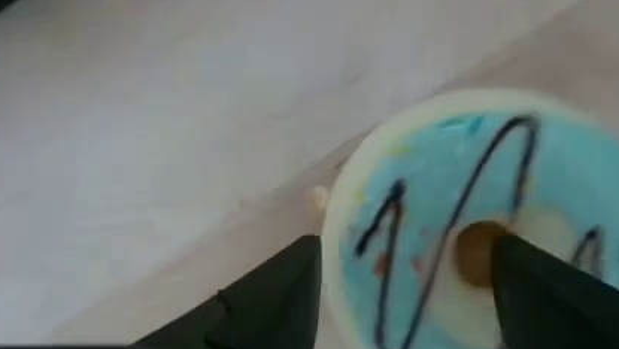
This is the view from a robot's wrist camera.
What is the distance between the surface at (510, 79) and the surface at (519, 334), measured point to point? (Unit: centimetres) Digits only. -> 7.2
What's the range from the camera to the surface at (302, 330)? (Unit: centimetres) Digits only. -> 8.8
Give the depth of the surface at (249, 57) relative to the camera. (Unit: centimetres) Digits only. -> 14.6
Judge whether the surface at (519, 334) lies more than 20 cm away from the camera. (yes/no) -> no
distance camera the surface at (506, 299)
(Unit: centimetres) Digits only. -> 9.1
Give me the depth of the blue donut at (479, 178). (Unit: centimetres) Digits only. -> 10.3
